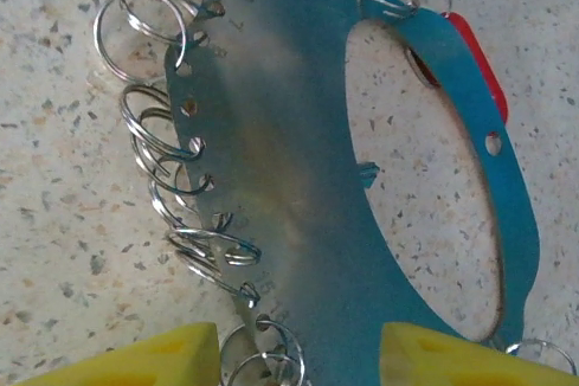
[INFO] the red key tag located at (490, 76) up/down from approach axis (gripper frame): 27 mm up
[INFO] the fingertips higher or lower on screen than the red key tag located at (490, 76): lower
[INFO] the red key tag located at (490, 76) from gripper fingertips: 131 mm
